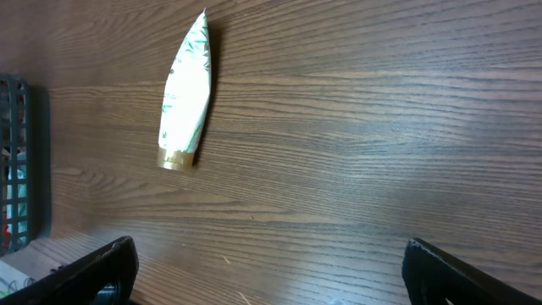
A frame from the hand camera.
Prompt: How far left or right should I steer the arm to line up with the tube (meters)? Answer in JSON. Use signs: + is right.
Response: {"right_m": -0.108}

Prompt: How far must I push the gripper forward so the fingertips line up with the tube (meters)? Answer in JSON.
Response: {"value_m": 0.286}

